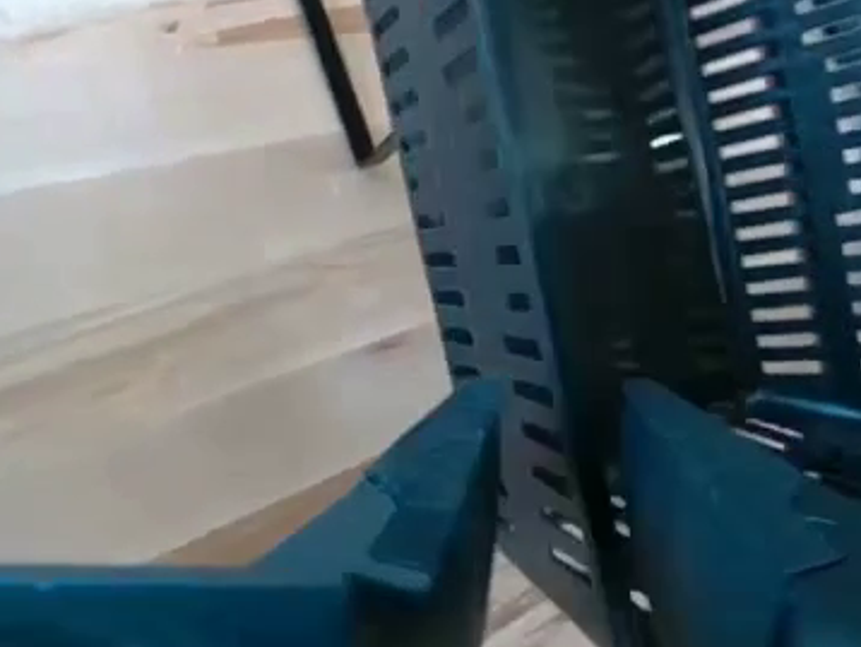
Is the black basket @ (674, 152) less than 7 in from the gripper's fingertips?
yep
